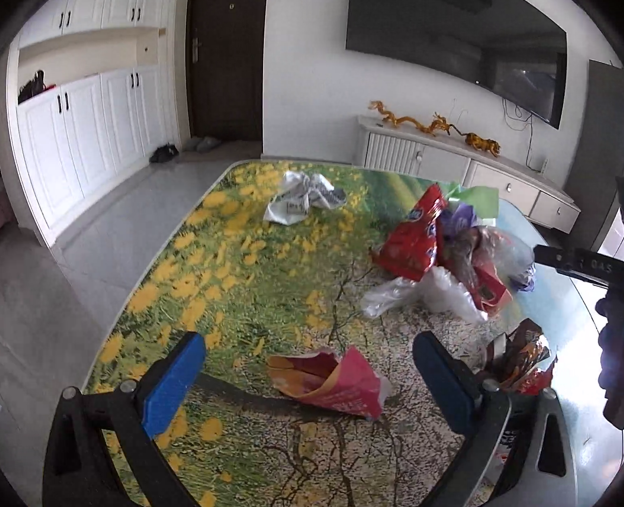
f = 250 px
Operator: Depth to the crumpled white paper at (303, 196), please. I need it in mm. No need to be exact.
Robot: 248 mm
Operator: Depth to the picture-printed table at (241, 279), please. I need it in mm. No need to be exact.
Robot: 207 mm
Operator: Depth to the spot at (468, 93), please. I need it in mm. No need to be exact.
Robot: 1032 mm
Operator: Depth to the spot at (162, 263), please. I need it in mm. No need to be exact.
Robot: 215 mm
